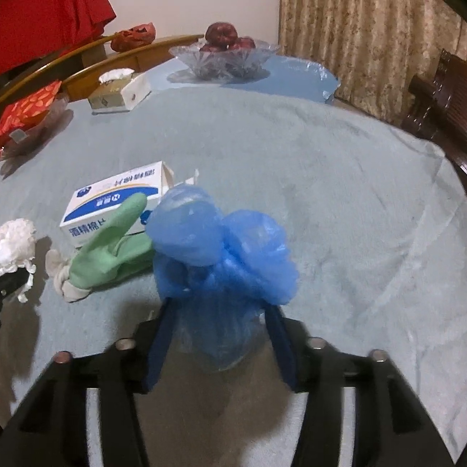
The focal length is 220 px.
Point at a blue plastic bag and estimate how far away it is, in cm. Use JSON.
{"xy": [222, 266], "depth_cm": 9.8}
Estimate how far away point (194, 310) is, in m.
0.11
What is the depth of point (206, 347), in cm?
12.1
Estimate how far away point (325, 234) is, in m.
0.17
